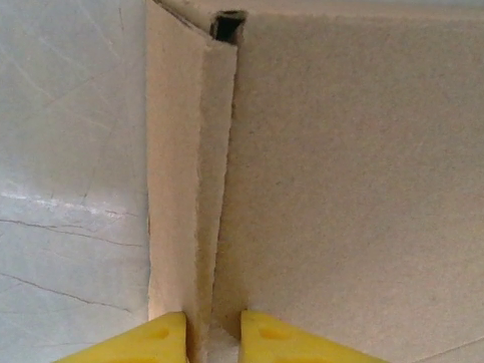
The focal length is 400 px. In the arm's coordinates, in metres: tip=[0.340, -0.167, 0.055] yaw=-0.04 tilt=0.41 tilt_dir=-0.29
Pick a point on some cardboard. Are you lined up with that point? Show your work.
Cardboard: at (343, 149)
Where the gripper would land: (215, 334)
Offset right in the image ≈ 0.028 m
Offset up in the image ≈ 0.043 m
Image right, in the arm's axes = (cos(yaw), sin(yaw)) = (cos(-0.04), sin(-0.04)) = (0.999, -0.040)
Image up, in the arm's axes = (-sin(yaw), cos(yaw)) = (0.040, 0.999)
Move = offset right × image right + offset up × image up = 0.028 × (0.999, -0.040) + 0.043 × (0.040, 0.999) = (0.030, 0.042) m
Target = tip + move = (0.340, -0.167) + (0.030, 0.042) = (0.370, -0.125) m
Distance to move = √(0.030² + 0.042²) = 0.052 m
Lined up (within 0.02 m)? 0.052 ≥ 0.02, so no
